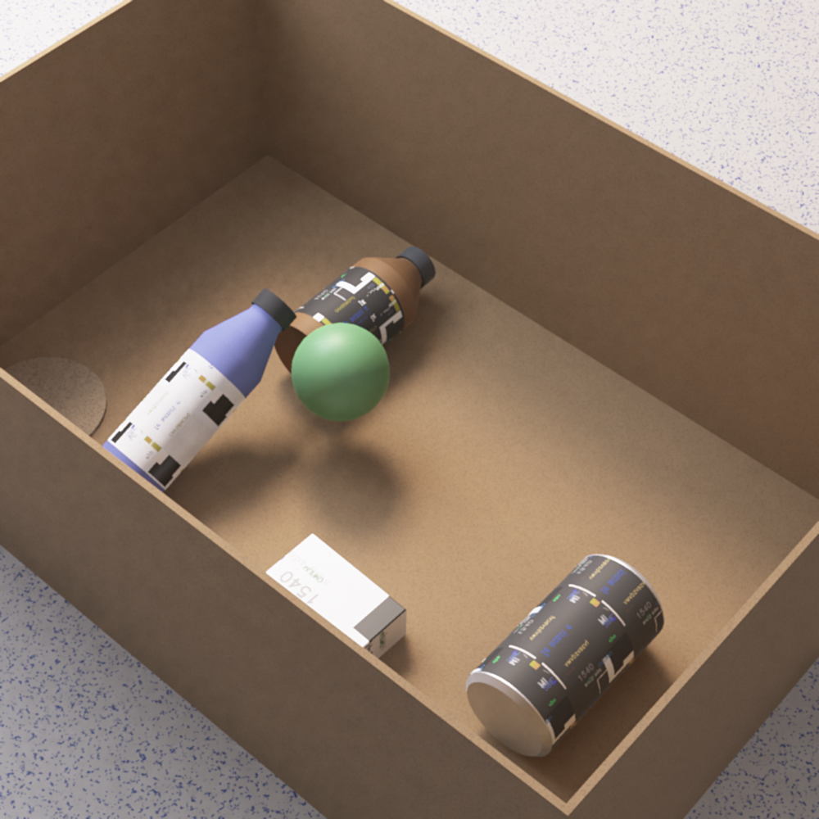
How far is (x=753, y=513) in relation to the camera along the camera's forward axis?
45.29 inches

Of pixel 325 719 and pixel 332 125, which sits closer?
pixel 325 719

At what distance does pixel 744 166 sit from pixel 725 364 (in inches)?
11.69

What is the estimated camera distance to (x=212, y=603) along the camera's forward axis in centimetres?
92.2

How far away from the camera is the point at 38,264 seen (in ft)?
4.021

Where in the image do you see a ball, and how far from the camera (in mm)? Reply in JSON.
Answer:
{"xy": [340, 372], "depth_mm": 1110}

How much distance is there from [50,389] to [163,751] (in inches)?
11.98

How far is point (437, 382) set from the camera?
122.3 cm

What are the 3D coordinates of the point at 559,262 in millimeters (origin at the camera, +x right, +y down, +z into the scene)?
(107, -104, 1198)

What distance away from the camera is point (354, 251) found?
1308 millimetres

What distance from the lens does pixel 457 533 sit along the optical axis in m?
1.138

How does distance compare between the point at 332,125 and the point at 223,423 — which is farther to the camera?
the point at 332,125

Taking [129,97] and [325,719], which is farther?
[129,97]

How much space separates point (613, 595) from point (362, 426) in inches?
9.91

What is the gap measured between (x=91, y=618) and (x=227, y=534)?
0.352 feet

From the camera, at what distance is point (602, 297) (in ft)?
3.899

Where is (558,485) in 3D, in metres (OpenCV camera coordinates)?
(0.103, 0.052, 1.164)

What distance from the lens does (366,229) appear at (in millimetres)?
1323
